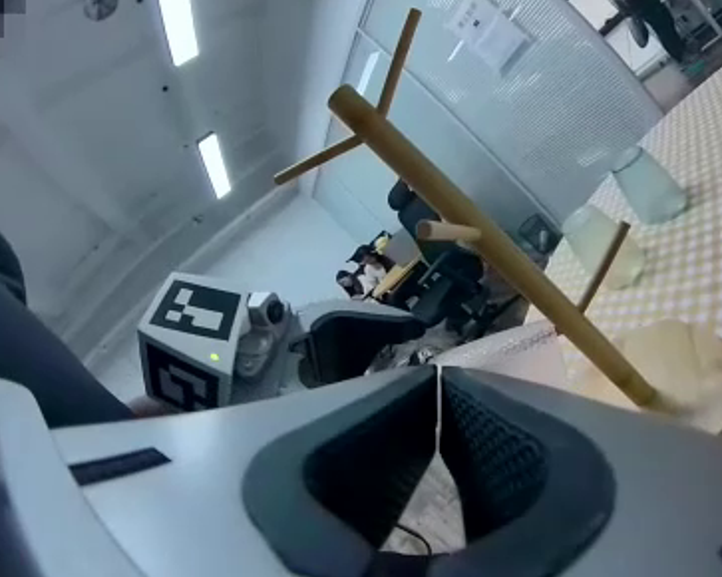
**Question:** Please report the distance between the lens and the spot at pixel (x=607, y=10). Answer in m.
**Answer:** 1.846

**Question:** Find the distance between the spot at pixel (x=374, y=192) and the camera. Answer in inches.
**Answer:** 142.8

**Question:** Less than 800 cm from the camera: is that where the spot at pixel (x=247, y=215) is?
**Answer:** Yes.

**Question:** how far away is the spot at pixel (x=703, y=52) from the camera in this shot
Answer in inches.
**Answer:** 45.8

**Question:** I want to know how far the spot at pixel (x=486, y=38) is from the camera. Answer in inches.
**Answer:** 51.8

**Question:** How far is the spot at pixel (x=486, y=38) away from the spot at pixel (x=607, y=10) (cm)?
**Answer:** 293.5

